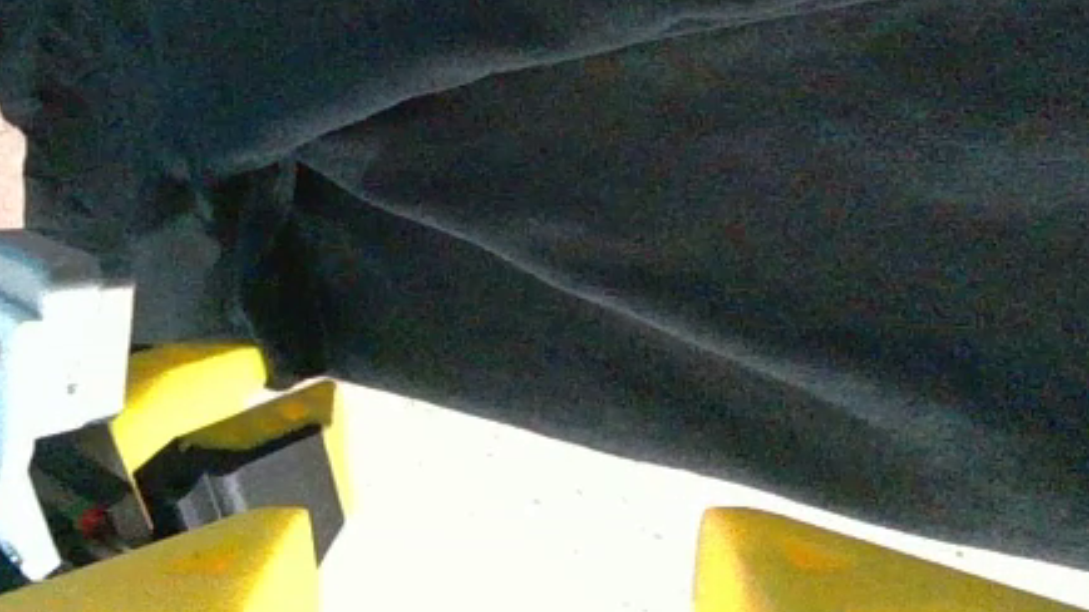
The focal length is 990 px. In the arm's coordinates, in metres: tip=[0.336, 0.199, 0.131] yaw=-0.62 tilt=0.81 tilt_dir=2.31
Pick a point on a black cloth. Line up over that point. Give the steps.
Black cloth: at (671, 21)
Going straight down, the gripper lands at: (985, 237)
Gap right in the image ~ -0.068 m
Gap up in the image ~ 0.031 m
Image right, in the arm's axes = (cos(yaw), sin(yaw)) = (cos(-0.62), sin(-0.62)) = (0.814, -0.581)
Image up, in the arm's axes = (-sin(yaw), cos(yaw)) = (0.581, 0.814)
Move = gap right * image right + gap up * image up = -0.068 * (0.814, -0.581) + 0.031 * (0.581, 0.814) = (-0.037, 0.065) m
Target = tip + move = (0.336, 0.199) + (-0.037, 0.065) = (0.299, 0.264) m
Length of the move = sqrt((-0.037)**2 + 0.065**2) = 0.075 m
Already lined up (within 0.02 m)? 0.075 >= 0.02, so no
